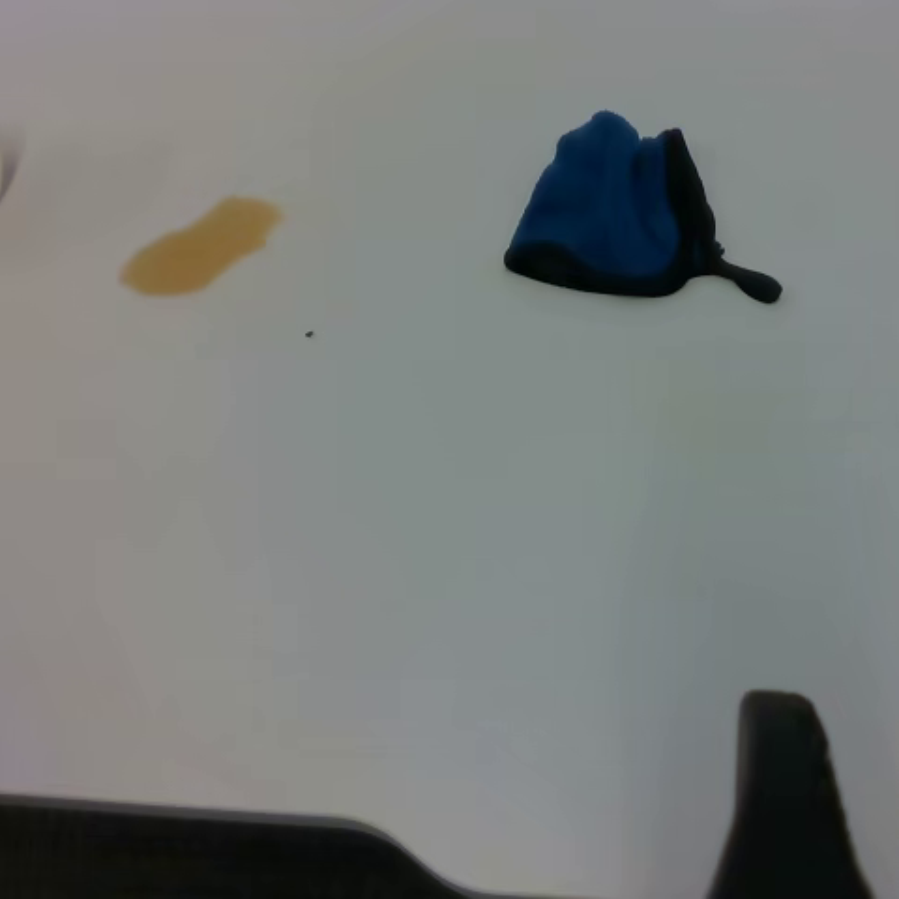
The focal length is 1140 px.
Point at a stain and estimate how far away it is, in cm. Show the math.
Position in the image: (199, 246)
Edge pixels: (135, 290), (275, 206)
Size in pixels = √((275 - 135)² + (290 - 206)²) = 163 px
Real size ≈ 9.0 cm
Distance from the camera = focal length × real size / size in pixels = 1140 × 9.0 / 163 = 62.9 cm
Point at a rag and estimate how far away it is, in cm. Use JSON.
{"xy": [607, 218], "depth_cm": 62.3}
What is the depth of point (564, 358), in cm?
58.9
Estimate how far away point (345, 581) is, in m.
0.523
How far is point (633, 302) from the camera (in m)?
0.610
